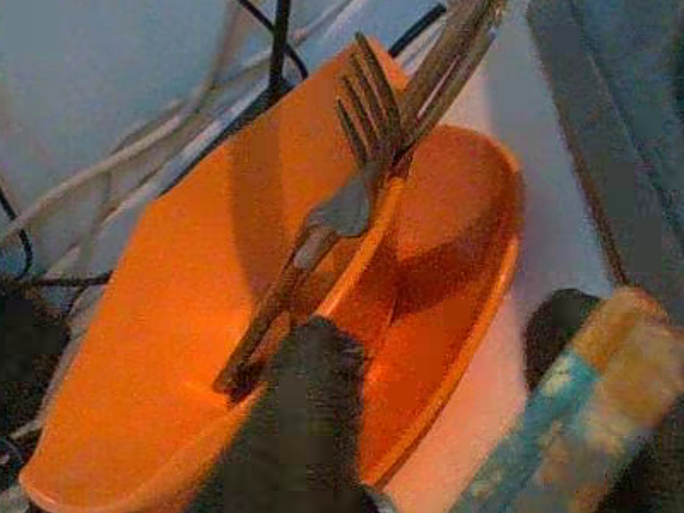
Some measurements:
Operator: If you measured from the camera, would the utensil handle near (560,436) or the orange bowl near (216,301) be closer? Answer in JSON.
Robot: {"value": "utensil handle"}
Operator: Which is the far one, the fork near (356,180) or the orange plate near (465,276)? Answer in JSON.
Robot: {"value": "orange plate"}
Operator: Checking: how far is point (253,31) from my camera right now (millimetres)? Answer in JSON.
Robot: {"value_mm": 396}
